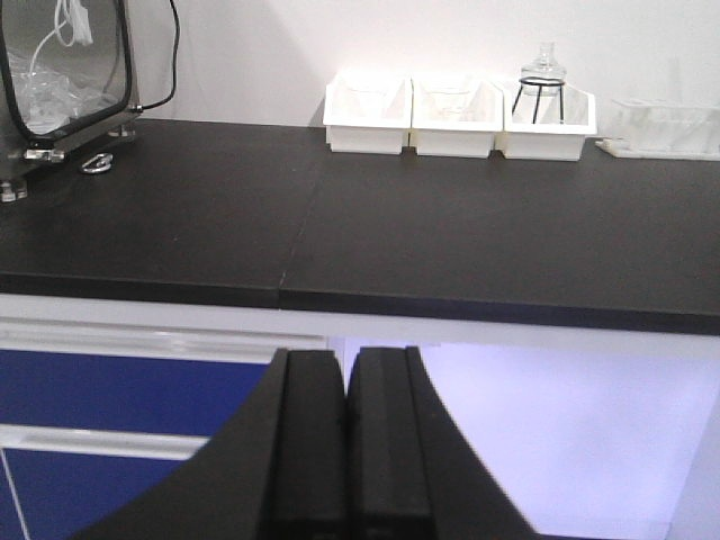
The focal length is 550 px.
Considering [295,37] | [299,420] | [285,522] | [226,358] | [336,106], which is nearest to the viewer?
[285,522]

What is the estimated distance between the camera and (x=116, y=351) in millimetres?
611

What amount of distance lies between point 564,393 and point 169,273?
77.1cm

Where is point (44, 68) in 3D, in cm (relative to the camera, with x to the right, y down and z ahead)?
(-43.8, -26.2, 82.2)

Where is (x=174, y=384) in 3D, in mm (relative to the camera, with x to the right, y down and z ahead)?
(-189, 152, 624)

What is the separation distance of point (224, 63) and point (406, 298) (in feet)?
2.722

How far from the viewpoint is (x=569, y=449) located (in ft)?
3.522

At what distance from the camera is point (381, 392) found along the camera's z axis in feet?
0.335

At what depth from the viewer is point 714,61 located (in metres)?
1.107

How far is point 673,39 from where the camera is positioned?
1.096m

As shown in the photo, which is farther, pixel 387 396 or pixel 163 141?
pixel 163 141

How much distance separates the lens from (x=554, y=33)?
3.625 feet

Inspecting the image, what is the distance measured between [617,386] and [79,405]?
871 millimetres

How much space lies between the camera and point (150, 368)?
2.024 feet

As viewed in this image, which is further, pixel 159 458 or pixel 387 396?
pixel 159 458

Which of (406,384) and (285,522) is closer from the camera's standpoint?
(285,522)

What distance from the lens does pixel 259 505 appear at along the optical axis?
2.76 inches

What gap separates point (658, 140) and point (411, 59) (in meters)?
0.494

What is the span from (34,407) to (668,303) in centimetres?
69.0

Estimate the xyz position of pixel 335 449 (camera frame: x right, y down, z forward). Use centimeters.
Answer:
(-0.1, 3.3, 9.1)

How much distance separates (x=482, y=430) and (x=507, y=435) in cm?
5.1

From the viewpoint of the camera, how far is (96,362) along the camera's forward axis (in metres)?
0.620

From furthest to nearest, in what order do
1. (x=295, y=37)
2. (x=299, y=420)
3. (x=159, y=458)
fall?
(x=295, y=37) > (x=159, y=458) > (x=299, y=420)
